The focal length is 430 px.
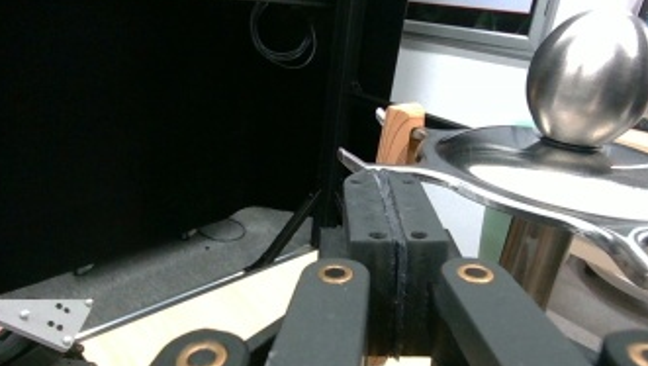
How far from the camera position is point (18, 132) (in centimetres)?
118.8

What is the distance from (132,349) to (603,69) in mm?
590

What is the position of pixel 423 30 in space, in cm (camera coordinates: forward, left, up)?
(159.3, -38.1, 58.1)

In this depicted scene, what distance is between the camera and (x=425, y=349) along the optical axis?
8.3cm

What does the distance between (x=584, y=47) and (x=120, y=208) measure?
1582 mm

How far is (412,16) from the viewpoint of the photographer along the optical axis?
1627mm

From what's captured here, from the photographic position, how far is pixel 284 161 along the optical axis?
1845 mm

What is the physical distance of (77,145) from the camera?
130.5cm

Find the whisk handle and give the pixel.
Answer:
[400,136]

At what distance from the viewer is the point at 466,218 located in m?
1.62

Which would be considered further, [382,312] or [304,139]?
[304,139]

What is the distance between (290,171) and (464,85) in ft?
2.62

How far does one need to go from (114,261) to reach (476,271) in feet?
6.00

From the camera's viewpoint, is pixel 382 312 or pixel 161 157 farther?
pixel 161 157

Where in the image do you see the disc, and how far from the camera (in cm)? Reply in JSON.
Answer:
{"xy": [574, 179], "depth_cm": 10.5}

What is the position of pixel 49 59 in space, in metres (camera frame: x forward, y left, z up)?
(1.157, 0.731, 0.330)

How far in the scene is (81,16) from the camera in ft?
3.80

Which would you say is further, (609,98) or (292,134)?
(292,134)

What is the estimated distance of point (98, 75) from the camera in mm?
1256
